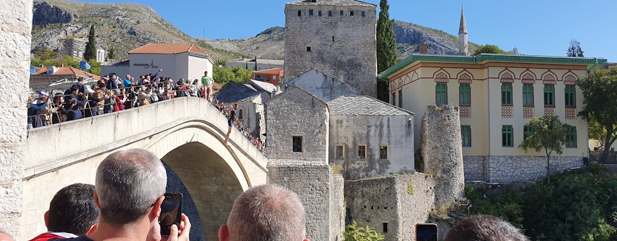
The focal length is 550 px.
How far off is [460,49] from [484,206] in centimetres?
1220

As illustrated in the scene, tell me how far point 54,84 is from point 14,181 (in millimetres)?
24820

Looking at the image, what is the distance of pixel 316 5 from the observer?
127ft

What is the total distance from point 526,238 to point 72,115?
8.08 m

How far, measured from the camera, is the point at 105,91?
36.3 feet

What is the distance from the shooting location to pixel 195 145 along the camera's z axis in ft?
52.3

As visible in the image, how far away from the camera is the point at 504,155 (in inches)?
1120

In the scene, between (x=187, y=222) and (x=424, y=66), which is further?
(x=424, y=66)

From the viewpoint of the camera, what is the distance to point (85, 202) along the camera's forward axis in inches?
148

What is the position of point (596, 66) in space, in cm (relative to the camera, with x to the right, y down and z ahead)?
(1617, -303, 3069)

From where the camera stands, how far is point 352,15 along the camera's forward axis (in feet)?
128

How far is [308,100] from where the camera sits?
22938mm

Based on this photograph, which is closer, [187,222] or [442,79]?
[187,222]

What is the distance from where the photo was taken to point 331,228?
22406mm

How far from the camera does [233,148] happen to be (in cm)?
1822

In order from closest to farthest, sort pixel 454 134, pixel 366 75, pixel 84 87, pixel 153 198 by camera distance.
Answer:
1. pixel 153 198
2. pixel 84 87
3. pixel 454 134
4. pixel 366 75

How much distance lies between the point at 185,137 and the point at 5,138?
30.1ft

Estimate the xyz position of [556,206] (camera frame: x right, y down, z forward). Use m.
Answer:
(11.84, 4.10, 26.06)

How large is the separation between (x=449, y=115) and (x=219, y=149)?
13.5 m

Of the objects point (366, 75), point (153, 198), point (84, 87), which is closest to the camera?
point (153, 198)

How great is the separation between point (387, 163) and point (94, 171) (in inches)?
723

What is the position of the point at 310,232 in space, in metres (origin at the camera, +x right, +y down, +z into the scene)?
(0.06, 4.48, 21.77)

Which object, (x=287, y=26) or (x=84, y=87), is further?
(x=287, y=26)
